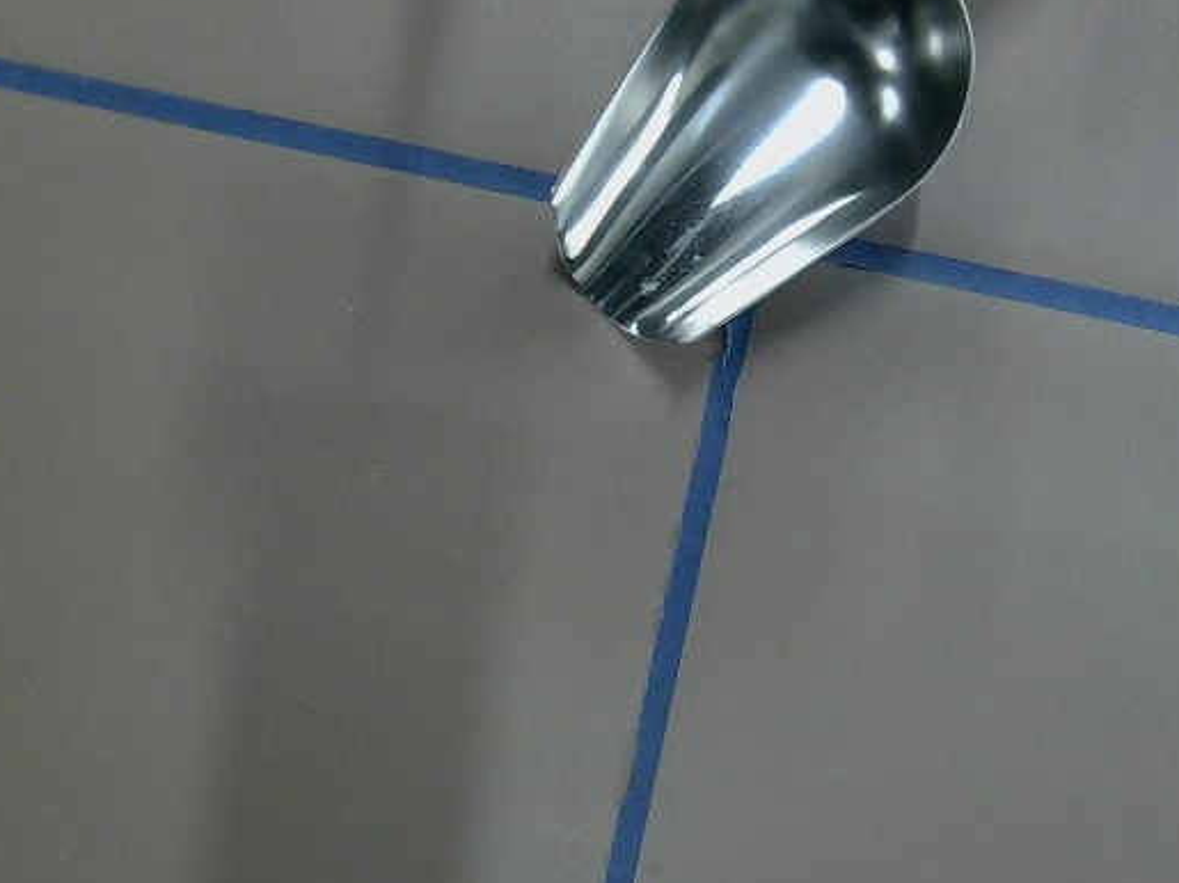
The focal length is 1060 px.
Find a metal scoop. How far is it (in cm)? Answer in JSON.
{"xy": [797, 90], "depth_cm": 34.7}
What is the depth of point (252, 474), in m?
0.371
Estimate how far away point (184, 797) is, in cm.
37.1
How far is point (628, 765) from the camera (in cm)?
37.1
